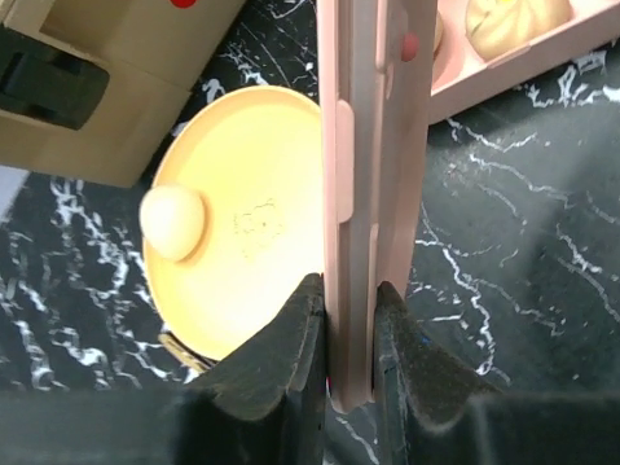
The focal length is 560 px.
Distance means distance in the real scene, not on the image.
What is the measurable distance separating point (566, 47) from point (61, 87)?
0.318 meters

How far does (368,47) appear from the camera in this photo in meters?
0.088

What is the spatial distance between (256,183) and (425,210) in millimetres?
140

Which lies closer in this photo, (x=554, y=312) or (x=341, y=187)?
(x=341, y=187)

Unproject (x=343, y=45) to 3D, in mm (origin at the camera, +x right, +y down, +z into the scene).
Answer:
(5, -29, 87)

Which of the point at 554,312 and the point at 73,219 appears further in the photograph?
the point at 73,219

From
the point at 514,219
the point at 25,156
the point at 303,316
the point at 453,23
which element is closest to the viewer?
the point at 303,316

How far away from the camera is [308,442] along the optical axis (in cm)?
8.4

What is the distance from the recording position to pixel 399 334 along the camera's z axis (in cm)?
10.1

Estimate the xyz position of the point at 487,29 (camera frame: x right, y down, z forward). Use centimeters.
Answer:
(10.1, -11.5, 30.7)

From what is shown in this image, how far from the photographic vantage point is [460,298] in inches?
13.02

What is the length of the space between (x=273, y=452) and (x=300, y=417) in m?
0.020

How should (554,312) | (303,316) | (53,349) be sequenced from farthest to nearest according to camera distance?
(53,349) > (554,312) > (303,316)

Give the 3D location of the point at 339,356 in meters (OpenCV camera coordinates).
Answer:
(0.007, 0.027, 0.120)

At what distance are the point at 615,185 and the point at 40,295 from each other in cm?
53.5

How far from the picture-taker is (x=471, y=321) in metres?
0.324

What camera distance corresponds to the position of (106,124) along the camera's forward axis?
44.8 cm

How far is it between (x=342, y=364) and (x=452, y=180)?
0.246 m

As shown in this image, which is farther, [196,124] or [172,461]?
[196,124]

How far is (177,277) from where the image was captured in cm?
45.4

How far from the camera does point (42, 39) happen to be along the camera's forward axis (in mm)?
359

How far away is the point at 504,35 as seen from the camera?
30.2 centimetres

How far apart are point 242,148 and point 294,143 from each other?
1.97 inches
